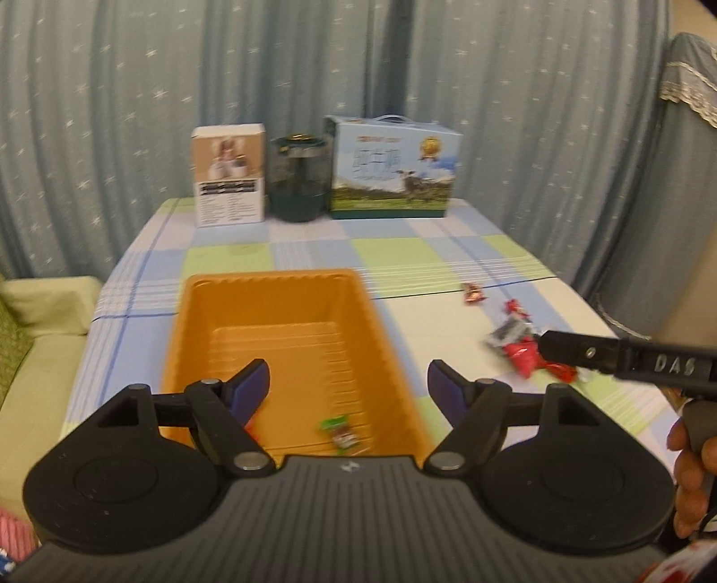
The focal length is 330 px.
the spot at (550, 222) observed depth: 45.3 inches
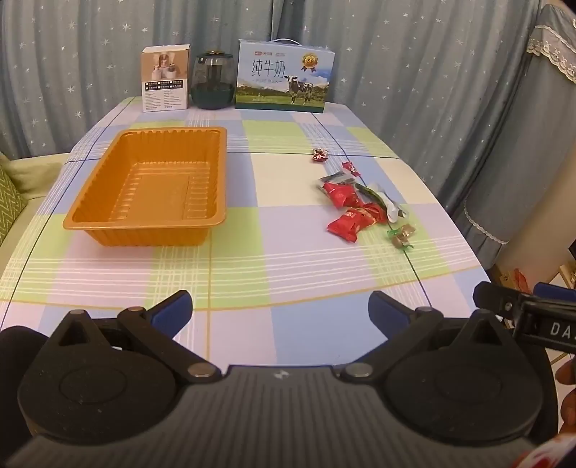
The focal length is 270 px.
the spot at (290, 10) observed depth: 27.9 inches
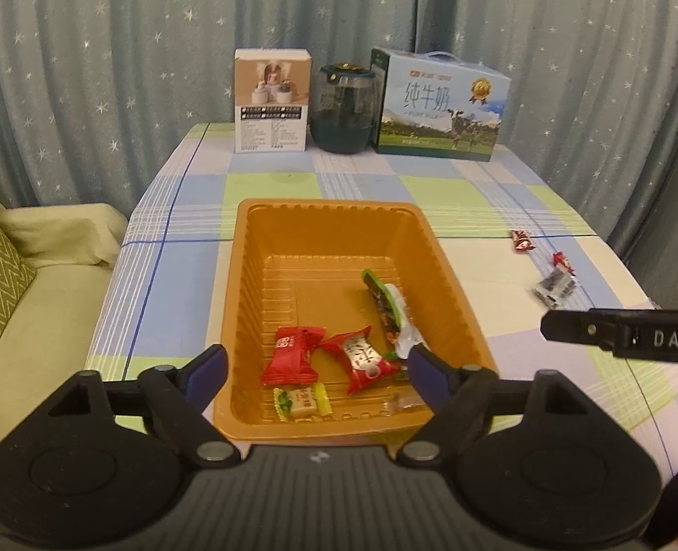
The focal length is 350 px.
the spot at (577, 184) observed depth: 42.9 inches
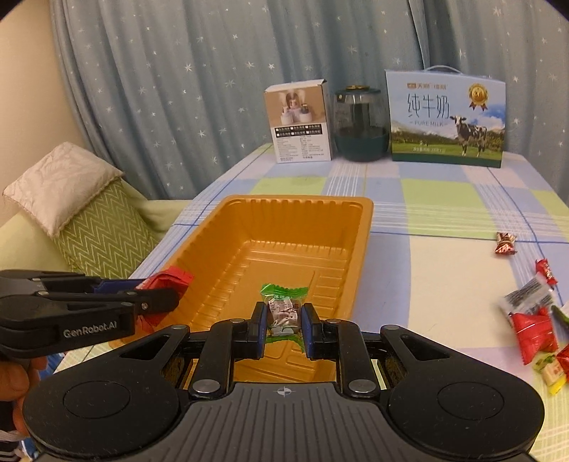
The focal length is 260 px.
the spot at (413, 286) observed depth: 10.9 inches
